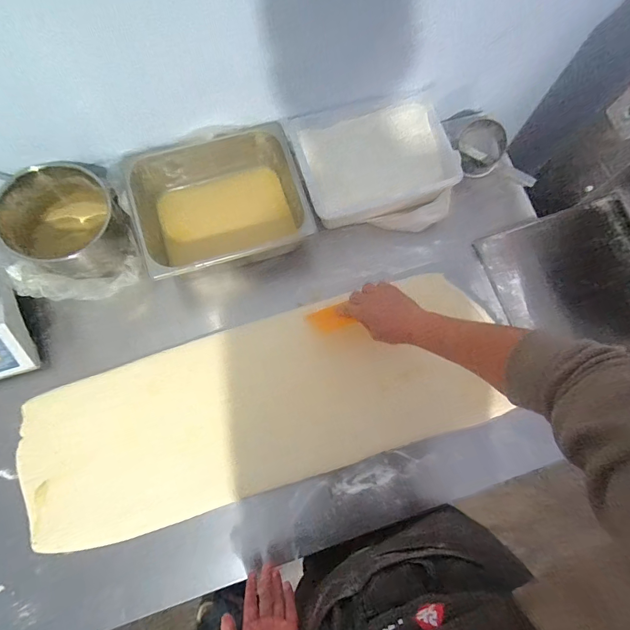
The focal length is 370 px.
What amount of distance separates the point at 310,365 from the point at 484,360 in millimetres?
368

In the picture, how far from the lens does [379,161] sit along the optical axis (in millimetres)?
816

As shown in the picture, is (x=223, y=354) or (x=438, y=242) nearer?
(x=223, y=354)

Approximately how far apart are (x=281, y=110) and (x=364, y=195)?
238mm

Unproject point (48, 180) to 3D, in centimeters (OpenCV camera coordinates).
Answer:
(-49.3, -24.5, 71.3)

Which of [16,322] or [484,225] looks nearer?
[16,322]

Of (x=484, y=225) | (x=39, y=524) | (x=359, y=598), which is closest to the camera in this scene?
(x=359, y=598)

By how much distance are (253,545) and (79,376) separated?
51.6cm

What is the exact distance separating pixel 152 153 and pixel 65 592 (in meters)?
0.83

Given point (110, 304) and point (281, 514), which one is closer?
point (281, 514)

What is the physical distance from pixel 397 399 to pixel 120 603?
2.133 ft

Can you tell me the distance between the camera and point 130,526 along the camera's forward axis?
2.156 feet

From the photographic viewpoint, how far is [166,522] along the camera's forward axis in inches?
26.35

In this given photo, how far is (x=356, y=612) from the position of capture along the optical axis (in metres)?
0.42

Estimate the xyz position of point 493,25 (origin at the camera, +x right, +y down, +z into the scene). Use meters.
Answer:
(0.485, -0.775, 1.051)

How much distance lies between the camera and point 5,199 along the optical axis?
2.270 feet

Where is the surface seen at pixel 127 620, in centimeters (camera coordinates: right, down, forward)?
(-35.0, 57.1, 64.5)

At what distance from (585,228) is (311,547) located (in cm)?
97.8

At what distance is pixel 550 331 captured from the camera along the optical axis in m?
1.06

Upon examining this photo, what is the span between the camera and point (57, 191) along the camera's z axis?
2.398 ft

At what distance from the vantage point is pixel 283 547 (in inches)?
26.18

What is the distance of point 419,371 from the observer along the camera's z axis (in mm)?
721

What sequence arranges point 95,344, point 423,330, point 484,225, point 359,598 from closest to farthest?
point 359,598
point 423,330
point 95,344
point 484,225
